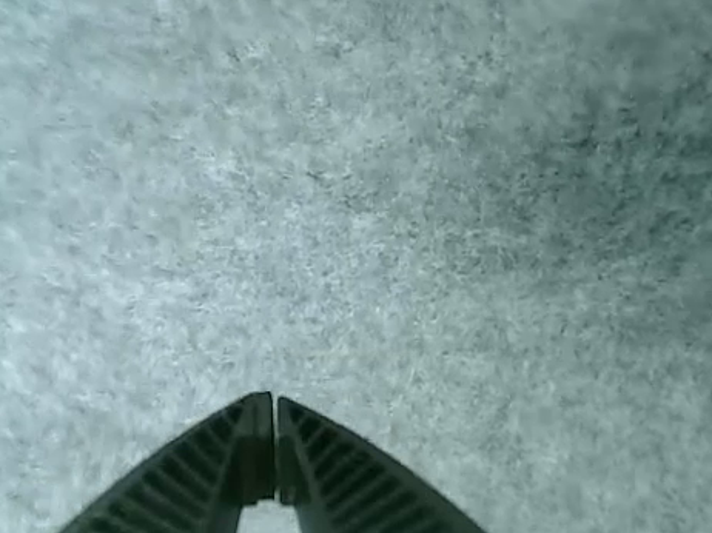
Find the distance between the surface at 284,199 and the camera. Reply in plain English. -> I'd say 22.5 centimetres.
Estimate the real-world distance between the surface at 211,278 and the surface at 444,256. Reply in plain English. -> Around 7.7 centimetres.
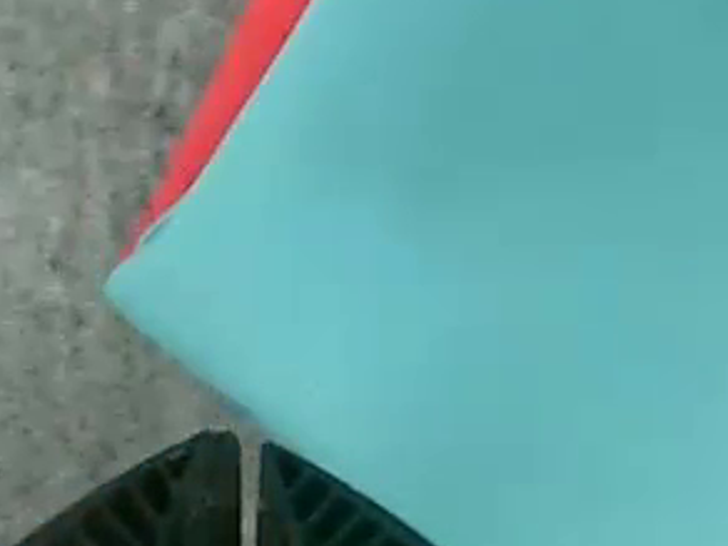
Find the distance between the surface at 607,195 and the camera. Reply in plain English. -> I'd say 15.0 centimetres.
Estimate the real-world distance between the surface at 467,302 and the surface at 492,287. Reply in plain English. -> Around 0.4 centimetres.
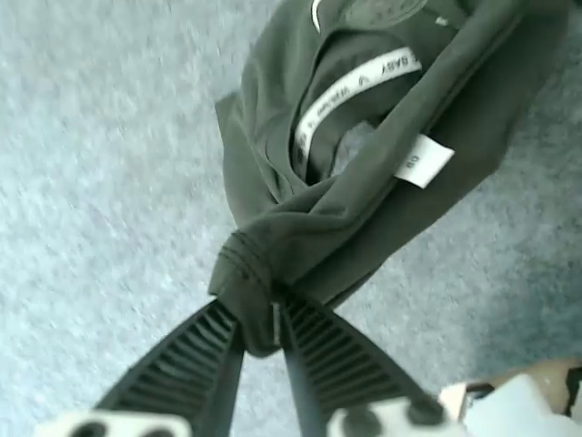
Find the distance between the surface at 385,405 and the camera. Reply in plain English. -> I'd say 7.7 centimetres.
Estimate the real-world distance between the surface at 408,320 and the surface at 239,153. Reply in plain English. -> Around 14.6 centimetres.
